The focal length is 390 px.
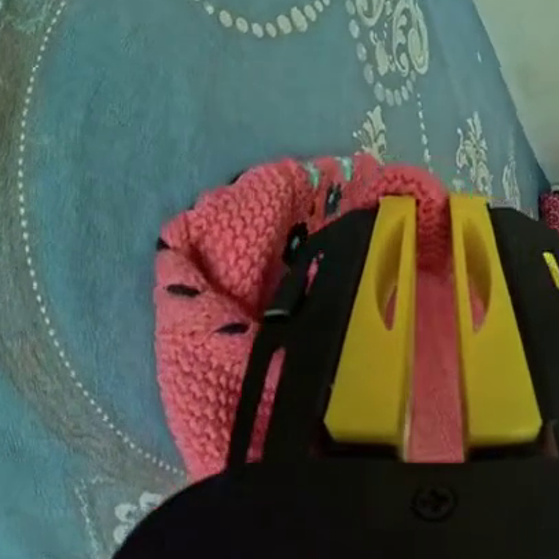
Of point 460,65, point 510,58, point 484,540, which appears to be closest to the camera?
point 484,540

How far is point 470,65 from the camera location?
2.017 ft

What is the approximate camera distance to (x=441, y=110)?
504mm

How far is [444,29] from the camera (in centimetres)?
50.2

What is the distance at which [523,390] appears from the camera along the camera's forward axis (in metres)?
0.061

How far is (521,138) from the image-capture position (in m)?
1.074

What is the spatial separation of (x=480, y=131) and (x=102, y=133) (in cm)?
73.2

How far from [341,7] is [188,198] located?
0.822ft

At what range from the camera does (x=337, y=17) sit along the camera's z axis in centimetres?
30.4

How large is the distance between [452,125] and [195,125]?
0.488 m

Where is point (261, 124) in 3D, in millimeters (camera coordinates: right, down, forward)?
(-17, -104, 254)

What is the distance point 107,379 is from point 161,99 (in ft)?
0.469

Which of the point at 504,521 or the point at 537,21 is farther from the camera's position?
the point at 537,21

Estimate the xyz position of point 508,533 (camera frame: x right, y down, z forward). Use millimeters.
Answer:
(28, 38, 42)

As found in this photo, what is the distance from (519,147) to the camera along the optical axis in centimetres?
104.0

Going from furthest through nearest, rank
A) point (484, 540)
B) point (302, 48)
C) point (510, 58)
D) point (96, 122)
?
point (510, 58), point (302, 48), point (96, 122), point (484, 540)

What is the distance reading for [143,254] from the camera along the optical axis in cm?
19.9

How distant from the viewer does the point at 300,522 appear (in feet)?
0.178

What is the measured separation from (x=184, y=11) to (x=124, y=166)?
0.100 meters

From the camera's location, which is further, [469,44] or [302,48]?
[469,44]

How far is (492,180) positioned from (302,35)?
2.184 ft

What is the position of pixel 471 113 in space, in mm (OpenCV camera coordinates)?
(356, -320, 621)

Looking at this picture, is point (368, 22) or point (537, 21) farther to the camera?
point (537, 21)
